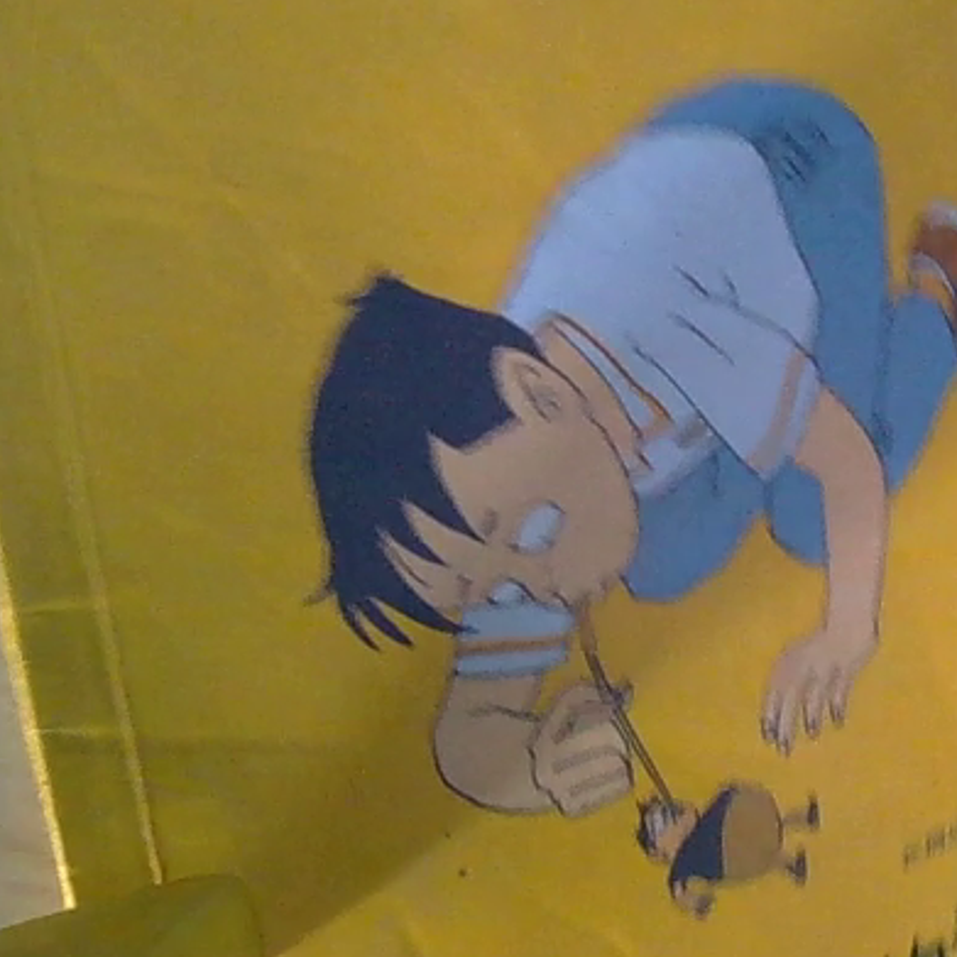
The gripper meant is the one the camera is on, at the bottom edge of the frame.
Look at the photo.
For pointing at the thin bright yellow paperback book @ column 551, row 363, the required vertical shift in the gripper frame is up.
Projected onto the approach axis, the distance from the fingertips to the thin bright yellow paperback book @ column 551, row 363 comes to 3.5cm.
